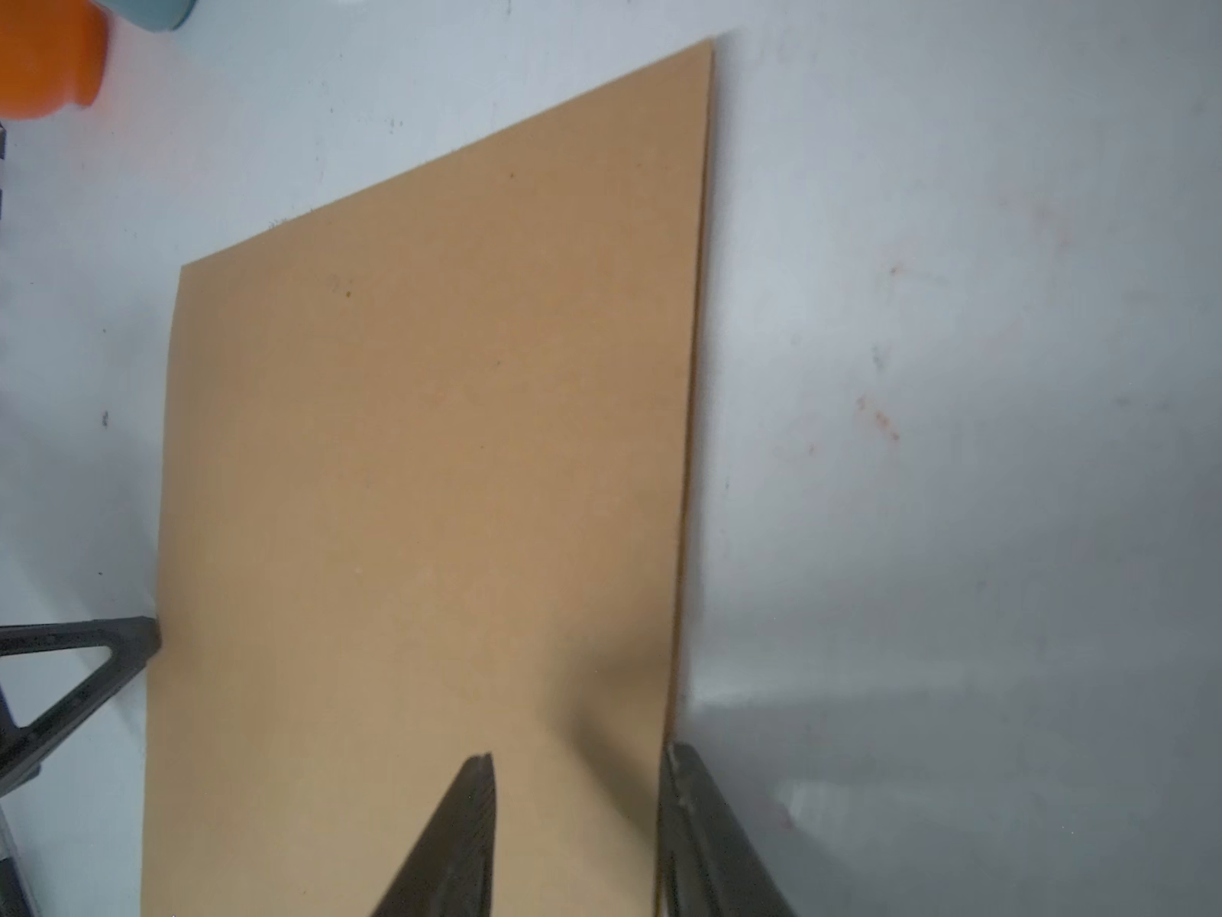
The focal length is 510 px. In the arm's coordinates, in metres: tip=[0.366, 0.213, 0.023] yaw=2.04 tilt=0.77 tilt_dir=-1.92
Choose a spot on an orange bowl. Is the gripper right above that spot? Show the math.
Orange bowl: at (13, 59)
Where the gripper would land: (587, 753)
Error right in the image ≈ -0.309 m
Error up in the image ≈ 0.254 m
Image right, in the arm's axes = (cos(yaw), sin(yaw)) = (cos(2.04), sin(2.04)) = (-0.452, 0.892)
Image up, in the arm's axes = (-sin(yaw), cos(yaw)) = (-0.892, -0.452)
Move = error right × image right + error up × image up = -0.309 × (-0.452, 0.892) + 0.254 × (-0.892, -0.452) = (-0.087, -0.390) m
Target = tip + move = (0.366, 0.213) + (-0.087, -0.390) = (0.279, -0.177) m
Distance to move = √((-0.087)² + (-0.390)²) = 0.400 m
Lined up (within 0.02 m)? 0.400 ≥ 0.02, so no
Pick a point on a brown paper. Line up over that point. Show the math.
Brown paper: at (430, 361)
Where the gripper would land: (587, 753)
Error right in the image ≈ -0.047 m
Error up in the image ≈ 0.081 m
Image right, in the arm's axes = (cos(yaw), sin(yaw)) = (cos(2.04), sin(2.04)) = (-0.452, 0.892)
Image up, in the arm's axes = (-sin(yaw), cos(yaw)) = (-0.892, -0.452)
Move = error right × image right + error up × image up = -0.047 × (-0.452, 0.892) + 0.081 × (-0.892, -0.452) = (-0.051, -0.079) m
Target = tip + move = (0.366, 0.213) + (-0.051, -0.079) = (0.315, 0.134) m
Distance to move = √((-0.051)² + (-0.079)²) = 0.094 m
Lined up before moving (within 0.02 m)? 0.094 ≥ 0.02, so no
